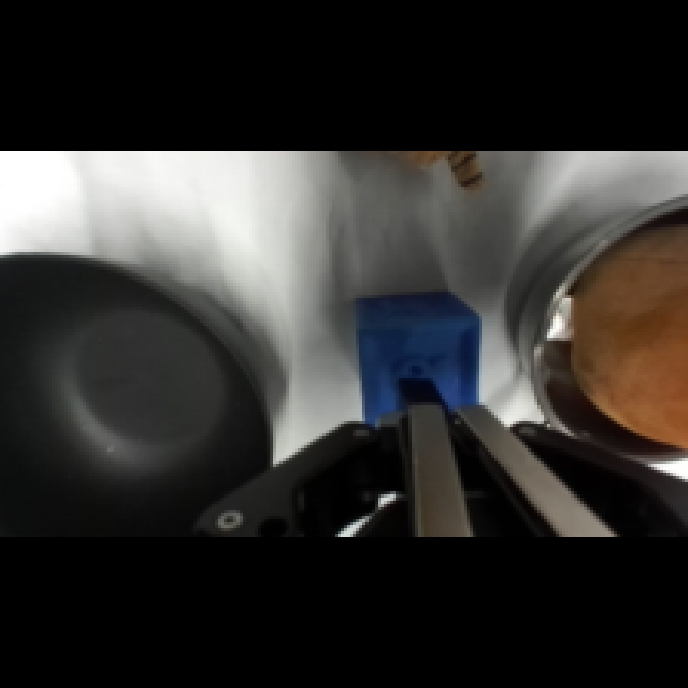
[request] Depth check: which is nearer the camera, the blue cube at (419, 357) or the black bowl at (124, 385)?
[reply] blue cube
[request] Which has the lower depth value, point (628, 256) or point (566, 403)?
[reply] point (628, 256)
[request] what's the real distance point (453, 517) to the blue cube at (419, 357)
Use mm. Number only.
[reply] 105
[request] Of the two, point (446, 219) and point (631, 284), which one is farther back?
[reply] point (446, 219)
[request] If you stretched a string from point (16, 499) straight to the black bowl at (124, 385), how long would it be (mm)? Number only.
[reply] 80
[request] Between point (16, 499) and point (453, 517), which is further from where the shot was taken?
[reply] point (16, 499)
